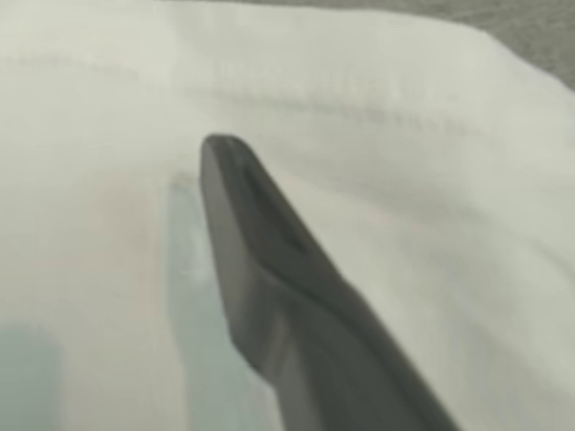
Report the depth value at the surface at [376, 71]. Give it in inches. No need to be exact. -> 6 inches
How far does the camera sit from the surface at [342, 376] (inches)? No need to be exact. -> 3 inches
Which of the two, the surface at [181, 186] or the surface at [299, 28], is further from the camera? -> the surface at [299, 28]
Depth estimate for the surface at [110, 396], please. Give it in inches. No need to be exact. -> 4 inches
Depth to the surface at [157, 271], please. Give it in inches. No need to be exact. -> 5 inches
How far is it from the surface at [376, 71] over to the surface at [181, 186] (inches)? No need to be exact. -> 2 inches
